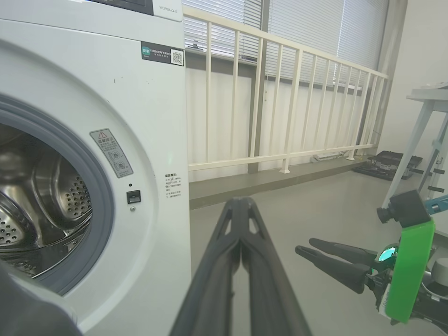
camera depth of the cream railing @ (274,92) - 4.6ft
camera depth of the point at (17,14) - 0.8ft
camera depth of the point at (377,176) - 6.2ft
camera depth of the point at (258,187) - 5.3ft
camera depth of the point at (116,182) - 1.2ft
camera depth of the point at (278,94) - 4.7ft
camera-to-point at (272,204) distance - 4.7ft
